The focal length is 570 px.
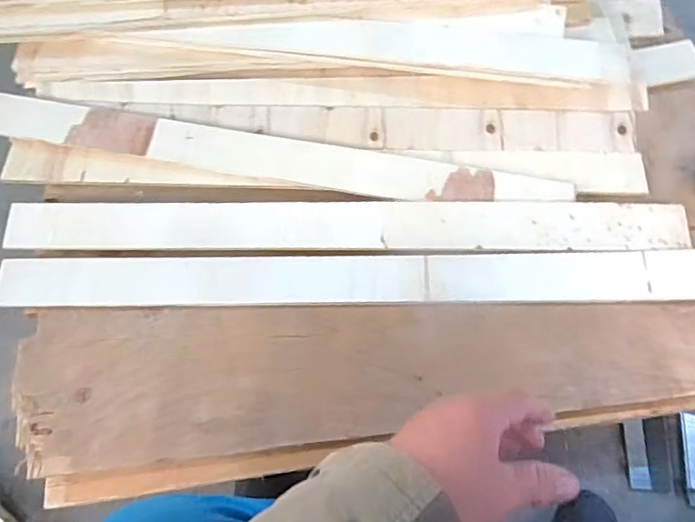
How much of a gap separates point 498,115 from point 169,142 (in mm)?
531

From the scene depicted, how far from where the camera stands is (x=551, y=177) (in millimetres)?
876

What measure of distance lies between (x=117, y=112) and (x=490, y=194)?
2.006ft

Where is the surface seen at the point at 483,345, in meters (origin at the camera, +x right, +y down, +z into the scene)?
(0.183, 0.113, 0.764)

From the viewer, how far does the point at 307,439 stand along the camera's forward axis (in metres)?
0.721

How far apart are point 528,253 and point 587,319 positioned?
0.393 ft

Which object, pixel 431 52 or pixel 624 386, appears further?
pixel 431 52

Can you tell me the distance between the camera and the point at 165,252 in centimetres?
84.5

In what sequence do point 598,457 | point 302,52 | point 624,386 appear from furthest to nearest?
point 302,52, point 598,457, point 624,386

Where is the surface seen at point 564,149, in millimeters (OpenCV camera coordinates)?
(343, -176, 891)

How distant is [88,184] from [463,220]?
1.935 feet

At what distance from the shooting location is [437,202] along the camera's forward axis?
83.4 centimetres

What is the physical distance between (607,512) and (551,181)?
1.557 feet

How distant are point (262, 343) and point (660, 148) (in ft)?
2.267

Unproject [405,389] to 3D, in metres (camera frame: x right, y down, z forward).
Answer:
(0.075, 0.167, 0.743)

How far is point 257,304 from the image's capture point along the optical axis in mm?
815

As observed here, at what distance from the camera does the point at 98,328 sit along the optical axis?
80.1 cm

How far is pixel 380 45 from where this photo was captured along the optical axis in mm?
916

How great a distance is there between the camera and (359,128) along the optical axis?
2.986ft

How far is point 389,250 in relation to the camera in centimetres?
81.6

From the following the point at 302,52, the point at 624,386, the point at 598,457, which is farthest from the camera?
the point at 302,52

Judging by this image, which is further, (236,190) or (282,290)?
(236,190)
